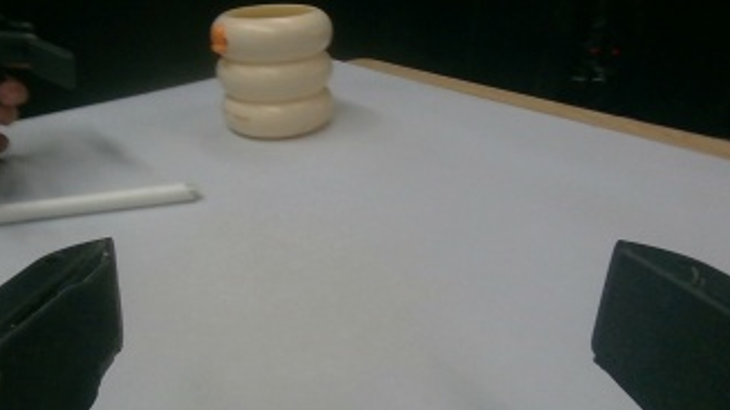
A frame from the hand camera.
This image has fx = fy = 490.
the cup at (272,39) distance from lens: 381 millimeters
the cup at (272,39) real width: 95 millimeters
